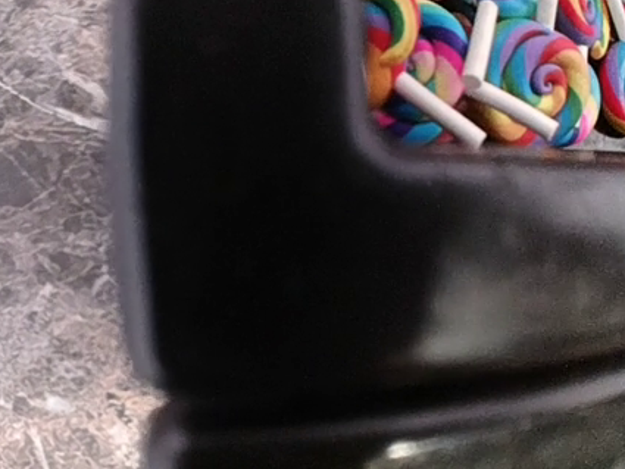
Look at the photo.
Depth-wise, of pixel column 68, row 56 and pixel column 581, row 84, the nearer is pixel column 581, row 84.
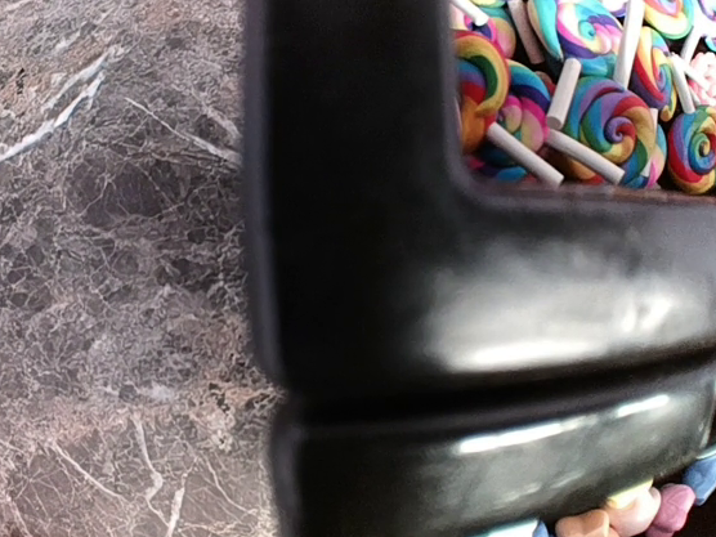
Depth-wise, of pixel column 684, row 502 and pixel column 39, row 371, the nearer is pixel column 684, row 502.
